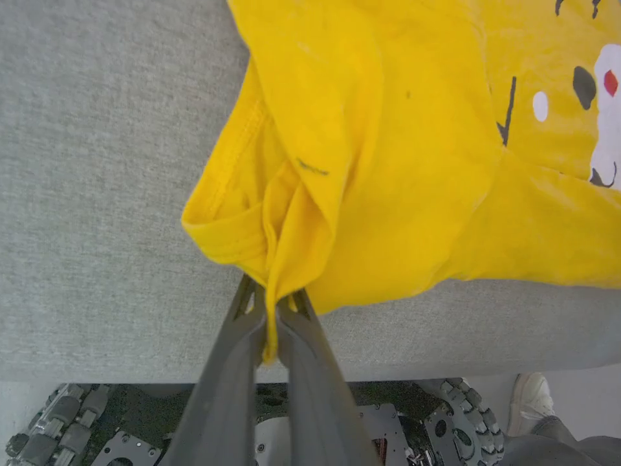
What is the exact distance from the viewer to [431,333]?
0.655 feet

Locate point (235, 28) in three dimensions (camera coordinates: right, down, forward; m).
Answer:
(-0.028, -0.075, 0.113)

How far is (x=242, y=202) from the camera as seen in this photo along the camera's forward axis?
11.2cm

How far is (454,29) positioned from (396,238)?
3.64 inches

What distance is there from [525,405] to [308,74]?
2.756ft

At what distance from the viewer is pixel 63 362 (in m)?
0.12

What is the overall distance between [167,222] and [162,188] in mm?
13

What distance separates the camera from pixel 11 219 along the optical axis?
0.311 ft

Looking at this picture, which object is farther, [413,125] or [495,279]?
[495,279]

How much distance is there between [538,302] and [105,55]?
0.30 m

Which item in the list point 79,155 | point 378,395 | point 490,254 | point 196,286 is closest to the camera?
point 79,155

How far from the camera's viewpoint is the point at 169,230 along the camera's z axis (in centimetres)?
11.8

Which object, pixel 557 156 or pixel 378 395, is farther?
pixel 378 395

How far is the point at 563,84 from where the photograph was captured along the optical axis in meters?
0.21

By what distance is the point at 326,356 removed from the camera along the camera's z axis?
0.223 ft

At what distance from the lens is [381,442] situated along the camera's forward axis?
0.38 metres

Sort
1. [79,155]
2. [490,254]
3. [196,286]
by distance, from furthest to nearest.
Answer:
[490,254]
[196,286]
[79,155]

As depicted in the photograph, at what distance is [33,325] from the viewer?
106 mm

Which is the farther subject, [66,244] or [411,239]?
[411,239]

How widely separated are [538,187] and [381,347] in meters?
0.13

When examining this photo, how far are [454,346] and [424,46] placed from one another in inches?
6.90

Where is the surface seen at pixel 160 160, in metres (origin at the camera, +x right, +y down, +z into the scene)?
(-0.054, -0.026, 0.110)

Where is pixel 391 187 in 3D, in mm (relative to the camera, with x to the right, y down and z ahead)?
(33, -19, 134)
